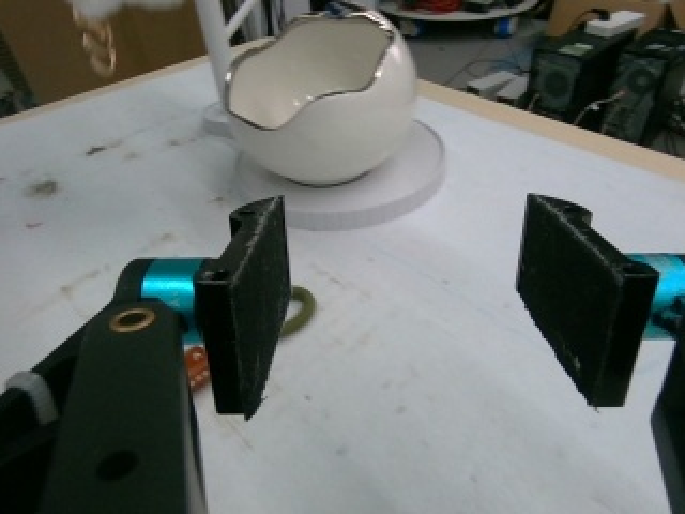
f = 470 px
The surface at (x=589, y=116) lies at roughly 146 centimetres from the camera.
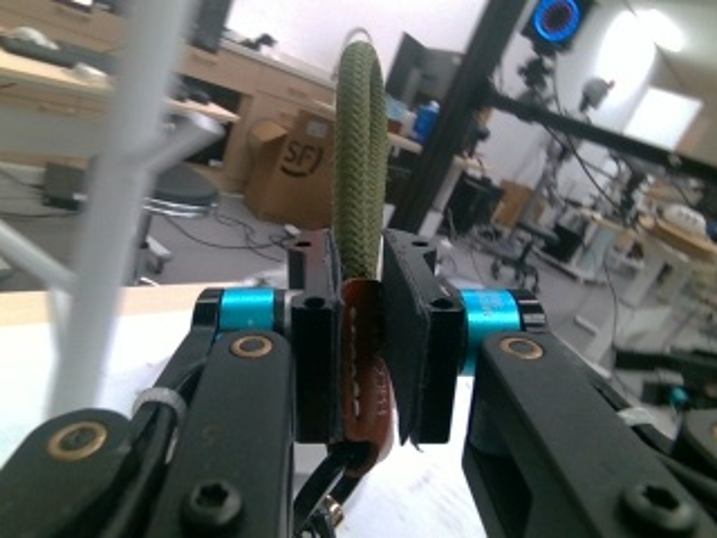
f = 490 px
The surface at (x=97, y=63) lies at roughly 138 centimetres from the camera.
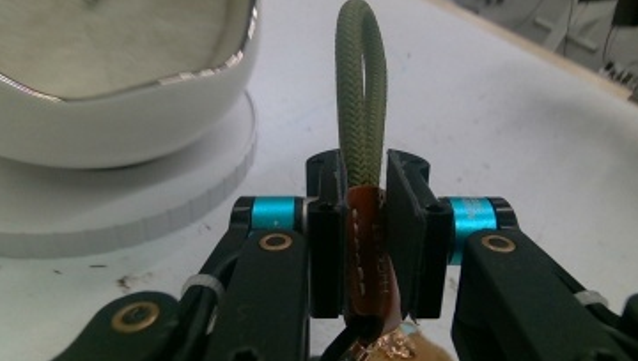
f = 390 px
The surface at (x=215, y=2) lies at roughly 19 centimetres from the camera.
